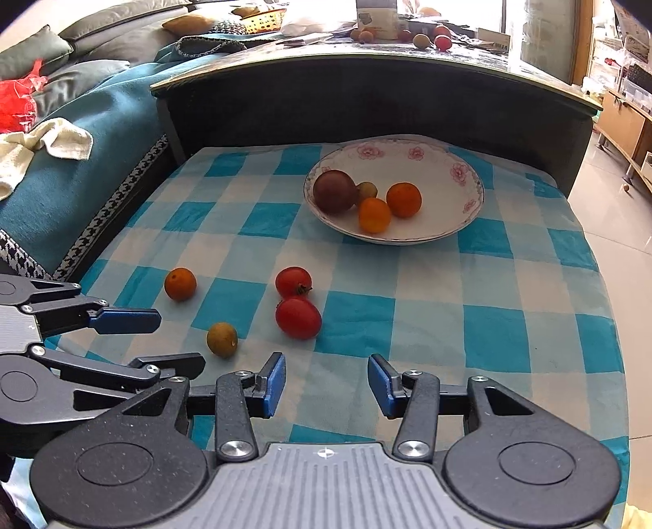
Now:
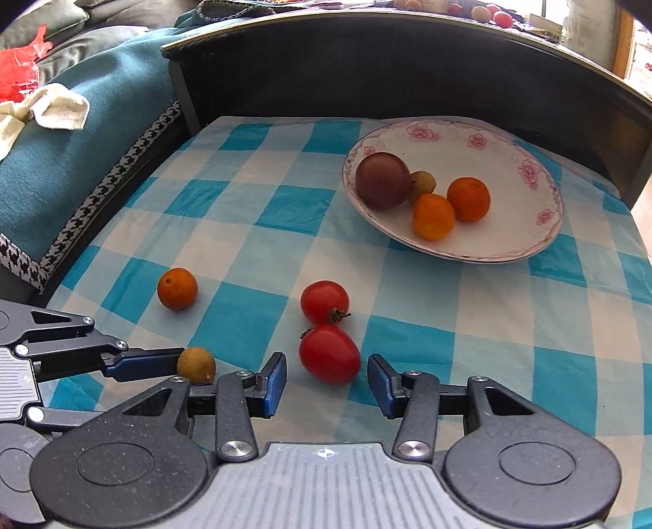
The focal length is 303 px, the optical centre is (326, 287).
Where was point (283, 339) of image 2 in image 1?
[264, 313]
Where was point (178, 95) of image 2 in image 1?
[165, 129]
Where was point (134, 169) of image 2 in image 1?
[131, 195]
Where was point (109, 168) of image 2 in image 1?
[110, 194]
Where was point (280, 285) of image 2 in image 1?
[260, 276]
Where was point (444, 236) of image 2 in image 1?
[384, 229]
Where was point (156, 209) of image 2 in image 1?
[155, 227]
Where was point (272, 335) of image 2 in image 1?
[255, 311]
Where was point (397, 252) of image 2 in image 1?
[348, 245]
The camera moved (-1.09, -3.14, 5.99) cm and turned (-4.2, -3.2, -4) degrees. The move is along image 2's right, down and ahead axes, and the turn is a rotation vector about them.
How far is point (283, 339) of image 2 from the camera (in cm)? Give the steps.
Match in image 1: (264, 313)
Lens distortion: small
Corrected for the turn = (264, 313) rotated by (4.2, 3.2, 4) degrees = (281, 287)
Parallax in y = 287 - 339 = -52 px
Pixels from centre = 287 - 287 = 0 px
Depth = (focal length * move down - pixels from centre * move ahead) / parallax = (303 * (-3.14) - 0 * 5.99) / (-52) = (-951.42 - 0) / (-52) = -951.42 / (-52) = 18.3 cm
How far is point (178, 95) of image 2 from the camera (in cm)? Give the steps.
Match in image 1: (165, 129)
Lens distortion: too large to triangulate
Estimated depth ≈ 32.8 cm
